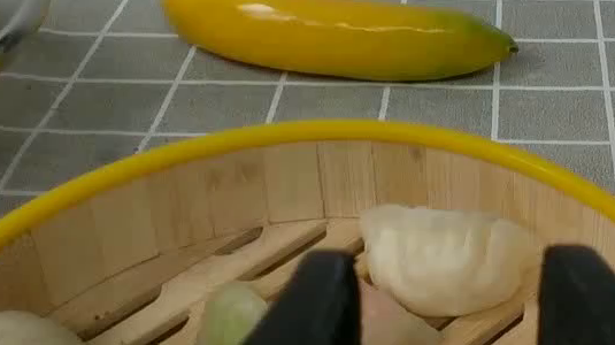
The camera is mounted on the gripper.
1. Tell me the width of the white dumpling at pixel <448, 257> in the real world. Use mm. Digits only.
32
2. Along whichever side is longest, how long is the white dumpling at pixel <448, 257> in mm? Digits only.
48
